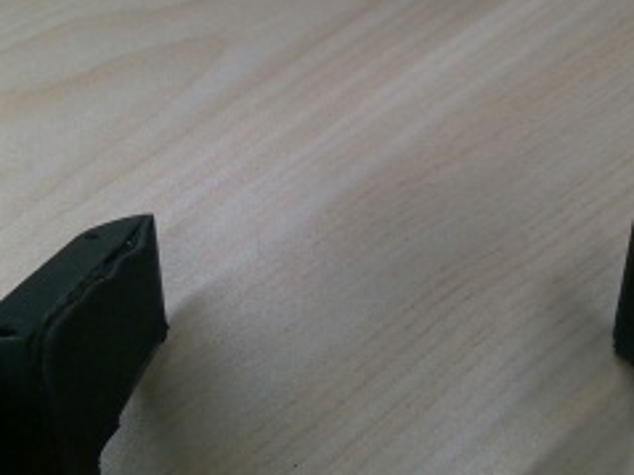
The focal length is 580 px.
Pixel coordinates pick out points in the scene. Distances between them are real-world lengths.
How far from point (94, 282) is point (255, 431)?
0.041 m

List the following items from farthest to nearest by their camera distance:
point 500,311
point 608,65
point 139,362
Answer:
point 608,65, point 500,311, point 139,362

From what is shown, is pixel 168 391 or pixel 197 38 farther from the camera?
pixel 197 38

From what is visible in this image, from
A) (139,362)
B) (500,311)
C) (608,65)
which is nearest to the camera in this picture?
(139,362)

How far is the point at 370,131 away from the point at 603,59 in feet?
0.194

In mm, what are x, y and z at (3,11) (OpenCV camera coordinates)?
(-79, -57, 145)

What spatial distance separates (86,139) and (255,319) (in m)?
0.057

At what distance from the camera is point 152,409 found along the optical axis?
102mm

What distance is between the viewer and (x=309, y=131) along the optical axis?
0.413 ft

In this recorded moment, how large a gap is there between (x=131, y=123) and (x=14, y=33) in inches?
1.71

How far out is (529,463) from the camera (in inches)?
3.74

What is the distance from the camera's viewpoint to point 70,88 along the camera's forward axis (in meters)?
0.134

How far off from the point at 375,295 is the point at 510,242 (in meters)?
0.029

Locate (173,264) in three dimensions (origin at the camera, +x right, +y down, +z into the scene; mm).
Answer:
(-28, 5, 114)

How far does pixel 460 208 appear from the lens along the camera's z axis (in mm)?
116

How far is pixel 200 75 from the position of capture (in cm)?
13.4

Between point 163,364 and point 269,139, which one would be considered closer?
point 163,364

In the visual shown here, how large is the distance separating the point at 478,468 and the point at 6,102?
125 millimetres

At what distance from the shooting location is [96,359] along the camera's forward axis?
7.4 cm

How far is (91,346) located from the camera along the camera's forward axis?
0.238 ft

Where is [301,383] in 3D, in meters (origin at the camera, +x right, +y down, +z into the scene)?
(-0.003, 0.026, 0.103)

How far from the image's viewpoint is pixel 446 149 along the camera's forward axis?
0.400 ft

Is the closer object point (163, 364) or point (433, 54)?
point (163, 364)
